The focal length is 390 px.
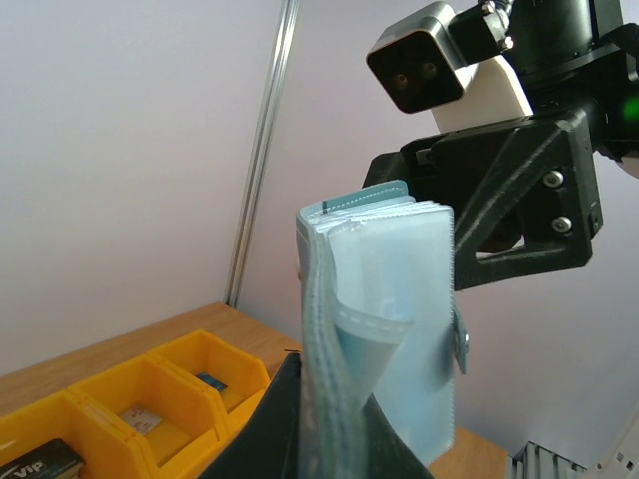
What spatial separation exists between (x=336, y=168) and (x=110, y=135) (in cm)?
44.0

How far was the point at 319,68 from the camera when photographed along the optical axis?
843mm

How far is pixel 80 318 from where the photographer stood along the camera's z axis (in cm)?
67.6

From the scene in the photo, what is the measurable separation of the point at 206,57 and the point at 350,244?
74.4 centimetres

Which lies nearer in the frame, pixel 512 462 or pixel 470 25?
pixel 470 25

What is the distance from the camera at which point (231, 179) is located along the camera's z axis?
0.893 meters

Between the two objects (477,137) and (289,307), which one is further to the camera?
(289,307)

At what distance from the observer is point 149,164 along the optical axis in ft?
2.286

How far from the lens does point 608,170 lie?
2.035 feet

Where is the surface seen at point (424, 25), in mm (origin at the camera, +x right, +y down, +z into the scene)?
(48, -93, 171)

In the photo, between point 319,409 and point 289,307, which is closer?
point 319,409

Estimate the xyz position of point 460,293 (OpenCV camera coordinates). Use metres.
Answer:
(0.278, 0.110, 0.751)

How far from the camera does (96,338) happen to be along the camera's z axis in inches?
28.23

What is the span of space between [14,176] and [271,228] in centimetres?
52.2

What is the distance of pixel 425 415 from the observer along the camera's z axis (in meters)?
0.123

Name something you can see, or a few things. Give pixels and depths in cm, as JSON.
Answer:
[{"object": "card holder", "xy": [399, 300], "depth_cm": 11.0}]

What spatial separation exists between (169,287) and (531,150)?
2.648ft

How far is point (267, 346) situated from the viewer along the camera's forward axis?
845 millimetres
